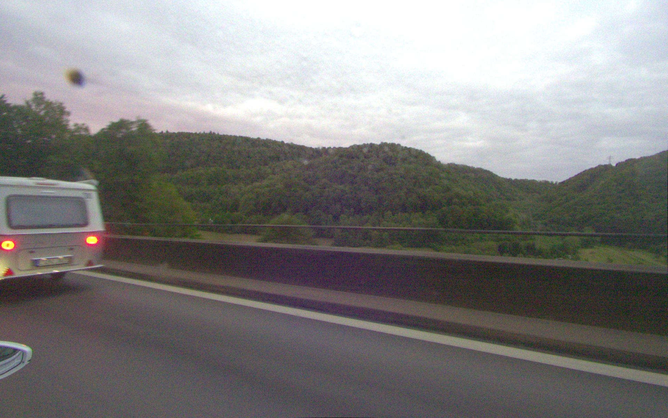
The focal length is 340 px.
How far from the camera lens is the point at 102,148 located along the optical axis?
50.4 m

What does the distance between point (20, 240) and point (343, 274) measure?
17.3 feet

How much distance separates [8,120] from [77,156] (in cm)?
897

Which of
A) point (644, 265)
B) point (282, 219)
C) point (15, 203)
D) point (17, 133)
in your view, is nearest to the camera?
point (644, 265)

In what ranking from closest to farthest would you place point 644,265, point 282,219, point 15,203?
point 644,265 → point 15,203 → point 282,219

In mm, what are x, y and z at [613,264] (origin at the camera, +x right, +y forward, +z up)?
(3571, 4369, -610)

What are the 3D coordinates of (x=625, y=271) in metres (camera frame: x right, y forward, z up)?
(3.44, 4.04, -0.64)

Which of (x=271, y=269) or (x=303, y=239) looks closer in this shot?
(x=271, y=269)

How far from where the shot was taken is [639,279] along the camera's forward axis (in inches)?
156

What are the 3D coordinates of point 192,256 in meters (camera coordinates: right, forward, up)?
(-3.41, 8.24, -0.96)

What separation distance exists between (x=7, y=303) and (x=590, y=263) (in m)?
9.07

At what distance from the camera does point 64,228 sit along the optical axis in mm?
5019

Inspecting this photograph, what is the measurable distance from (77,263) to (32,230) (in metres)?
0.87

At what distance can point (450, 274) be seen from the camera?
5.06 m

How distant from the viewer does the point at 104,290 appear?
693cm

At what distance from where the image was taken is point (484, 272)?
15.8 ft

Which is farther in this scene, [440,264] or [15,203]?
[15,203]

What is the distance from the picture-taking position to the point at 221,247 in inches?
305

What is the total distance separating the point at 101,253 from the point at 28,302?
1260mm

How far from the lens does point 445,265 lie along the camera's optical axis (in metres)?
5.15

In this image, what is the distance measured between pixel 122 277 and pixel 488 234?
26.9 feet

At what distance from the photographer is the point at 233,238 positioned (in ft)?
25.6

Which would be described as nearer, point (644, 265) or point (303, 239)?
point (644, 265)
